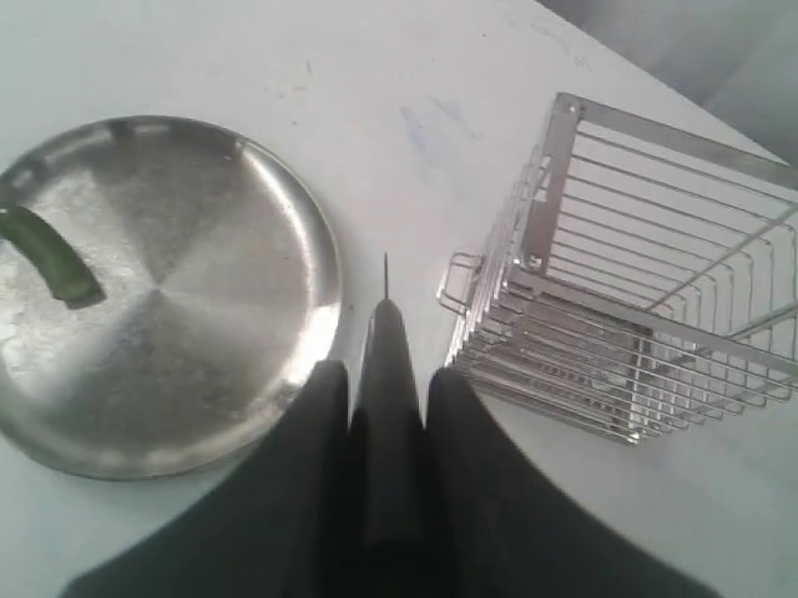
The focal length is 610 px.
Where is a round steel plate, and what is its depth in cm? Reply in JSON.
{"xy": [206, 243], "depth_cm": 47.0}
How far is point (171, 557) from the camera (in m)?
0.063
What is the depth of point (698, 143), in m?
0.313
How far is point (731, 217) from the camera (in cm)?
53.4
